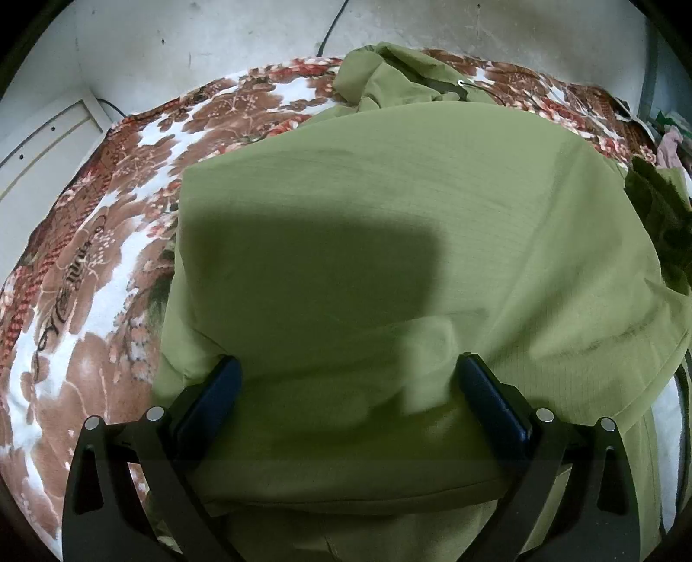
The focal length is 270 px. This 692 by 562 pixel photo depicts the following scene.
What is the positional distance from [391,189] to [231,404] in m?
0.098

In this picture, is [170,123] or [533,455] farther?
[170,123]

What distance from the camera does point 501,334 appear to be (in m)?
0.106

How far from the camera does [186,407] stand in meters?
0.067

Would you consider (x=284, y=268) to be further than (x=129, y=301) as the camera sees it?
No

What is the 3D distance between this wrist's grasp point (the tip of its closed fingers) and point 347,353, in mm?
34

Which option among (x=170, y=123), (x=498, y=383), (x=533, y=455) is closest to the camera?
(x=533, y=455)

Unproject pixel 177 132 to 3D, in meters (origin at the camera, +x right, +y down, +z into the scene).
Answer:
(-0.338, -0.301, 0.371)

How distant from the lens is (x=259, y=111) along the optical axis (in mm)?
365

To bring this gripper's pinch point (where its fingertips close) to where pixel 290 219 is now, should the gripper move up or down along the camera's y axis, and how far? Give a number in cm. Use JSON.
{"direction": "up", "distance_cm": 5.6}

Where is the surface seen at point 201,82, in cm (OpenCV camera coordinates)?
(-41.5, -56.9, 48.8)

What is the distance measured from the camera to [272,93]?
0.401 metres

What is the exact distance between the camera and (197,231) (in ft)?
0.263

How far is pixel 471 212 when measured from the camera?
0.088 m

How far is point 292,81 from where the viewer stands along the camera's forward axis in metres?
0.419

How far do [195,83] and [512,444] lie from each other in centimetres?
89.6

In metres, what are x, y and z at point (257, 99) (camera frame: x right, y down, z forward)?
(-0.178, -0.359, 0.395)

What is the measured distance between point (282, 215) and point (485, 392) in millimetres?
94

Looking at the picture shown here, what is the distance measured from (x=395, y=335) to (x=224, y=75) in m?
0.799

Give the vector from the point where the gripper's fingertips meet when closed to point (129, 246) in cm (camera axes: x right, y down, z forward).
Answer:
(-19.1, -7.0, 3.9)

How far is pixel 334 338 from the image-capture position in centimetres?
9.7

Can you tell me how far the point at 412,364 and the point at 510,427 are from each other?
4.6cm

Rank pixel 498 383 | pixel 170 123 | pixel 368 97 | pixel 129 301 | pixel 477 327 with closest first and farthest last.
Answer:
1. pixel 498 383
2. pixel 477 327
3. pixel 129 301
4. pixel 368 97
5. pixel 170 123

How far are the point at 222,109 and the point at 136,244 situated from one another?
1.272 feet

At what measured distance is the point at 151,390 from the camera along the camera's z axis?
0.315 feet

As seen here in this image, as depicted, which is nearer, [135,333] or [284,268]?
[284,268]

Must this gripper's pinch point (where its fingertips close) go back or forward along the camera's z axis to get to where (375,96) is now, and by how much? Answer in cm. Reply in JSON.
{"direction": "forward", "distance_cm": 10.5}
